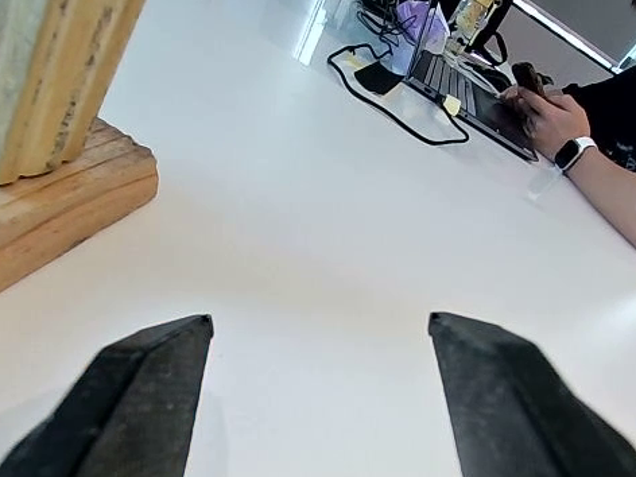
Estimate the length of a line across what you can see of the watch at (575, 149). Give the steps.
True size: about 6.1 cm
Edge pixels: (557, 164), (591, 137)
Size in pixels = sqrt((591 - 557)^2 + (164 - 137)^2) = 43 px
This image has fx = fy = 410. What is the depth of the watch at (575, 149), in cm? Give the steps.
Distance = focal length * true size / size in pixels = 410 * 6.1 / 43 = 58.2 cm
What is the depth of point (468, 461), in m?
0.082
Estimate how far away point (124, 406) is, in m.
0.062
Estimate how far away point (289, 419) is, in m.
0.140
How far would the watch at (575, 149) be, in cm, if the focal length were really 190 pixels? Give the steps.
Distance = focal length * true size / size in pixels = 190 * 6.1 / 43 = 27.0 cm
